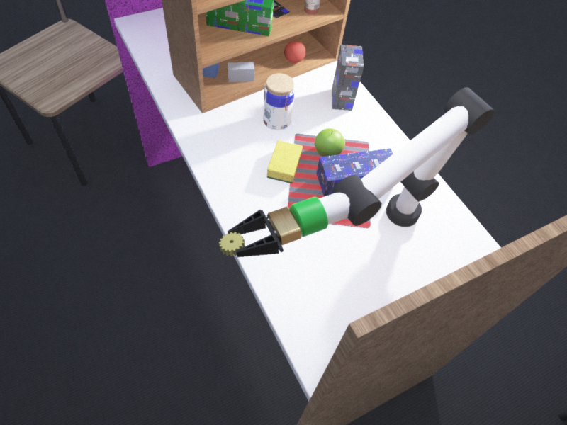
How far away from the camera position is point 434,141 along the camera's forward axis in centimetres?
90.7

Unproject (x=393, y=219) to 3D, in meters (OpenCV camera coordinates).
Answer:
(0.275, 0.019, 1.194)

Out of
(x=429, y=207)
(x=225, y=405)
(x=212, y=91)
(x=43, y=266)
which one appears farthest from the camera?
(x=43, y=266)

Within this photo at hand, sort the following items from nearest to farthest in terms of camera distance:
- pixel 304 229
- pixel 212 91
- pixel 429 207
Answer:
1. pixel 304 229
2. pixel 429 207
3. pixel 212 91

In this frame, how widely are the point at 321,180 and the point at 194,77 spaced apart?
448 millimetres

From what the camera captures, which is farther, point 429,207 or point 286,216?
point 429,207

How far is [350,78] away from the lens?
1319 millimetres

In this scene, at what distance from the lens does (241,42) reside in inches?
50.98

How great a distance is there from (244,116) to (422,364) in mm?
838

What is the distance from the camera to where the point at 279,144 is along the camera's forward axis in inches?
50.19

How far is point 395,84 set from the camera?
2668 millimetres

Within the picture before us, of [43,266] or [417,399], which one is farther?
[43,266]

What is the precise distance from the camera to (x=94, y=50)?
6.433 ft

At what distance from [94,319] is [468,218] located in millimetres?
1384

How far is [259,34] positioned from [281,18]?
0.103m

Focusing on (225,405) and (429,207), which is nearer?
(429,207)

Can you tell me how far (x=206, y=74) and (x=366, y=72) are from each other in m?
1.509

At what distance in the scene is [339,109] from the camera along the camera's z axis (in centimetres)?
141.8

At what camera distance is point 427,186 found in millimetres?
1065

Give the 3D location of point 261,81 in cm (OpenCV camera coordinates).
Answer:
(-6.8, -39.8, 144.5)

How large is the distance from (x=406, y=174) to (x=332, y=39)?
77.3 centimetres

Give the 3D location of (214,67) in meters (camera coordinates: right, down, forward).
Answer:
(-0.205, -0.429, 1.406)

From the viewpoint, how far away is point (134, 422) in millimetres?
1616
